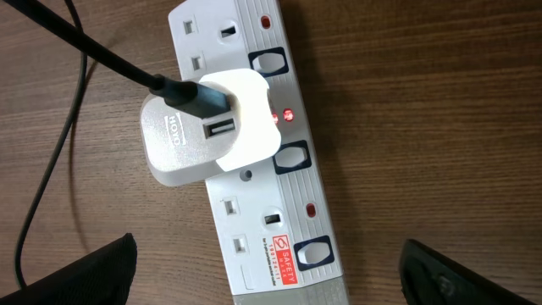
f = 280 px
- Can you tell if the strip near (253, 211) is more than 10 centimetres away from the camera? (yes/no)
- Yes.
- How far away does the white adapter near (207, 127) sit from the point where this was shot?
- 12.5 centimetres.
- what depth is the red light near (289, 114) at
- 15.3 centimetres.
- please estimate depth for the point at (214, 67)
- 15.9 centimetres.
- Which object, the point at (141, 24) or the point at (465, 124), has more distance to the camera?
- The point at (141, 24).
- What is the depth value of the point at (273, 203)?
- 15.2 centimetres.
